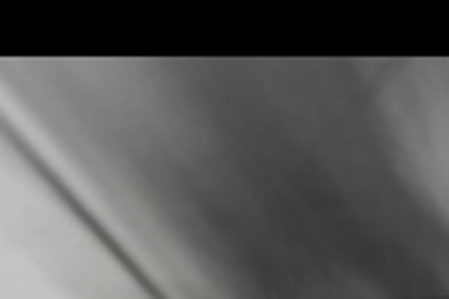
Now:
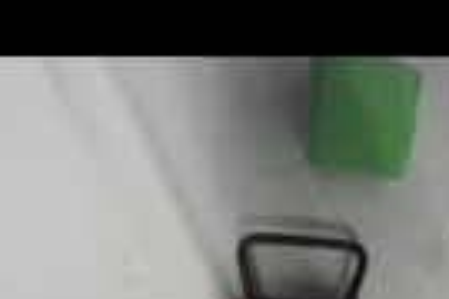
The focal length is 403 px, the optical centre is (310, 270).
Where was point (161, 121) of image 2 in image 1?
out of view
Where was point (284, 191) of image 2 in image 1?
out of view
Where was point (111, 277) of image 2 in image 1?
out of view
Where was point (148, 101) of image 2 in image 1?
out of view
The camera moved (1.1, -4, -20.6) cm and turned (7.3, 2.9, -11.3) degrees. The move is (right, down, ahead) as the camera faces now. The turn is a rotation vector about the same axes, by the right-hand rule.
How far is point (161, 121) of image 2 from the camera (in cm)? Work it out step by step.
Match in image 1: out of view, so can't triangulate
Estimated depth: about 32.9 cm
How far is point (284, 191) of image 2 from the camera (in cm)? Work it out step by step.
Match in image 1: out of view, so can't triangulate
Estimated depth: about 34.3 cm
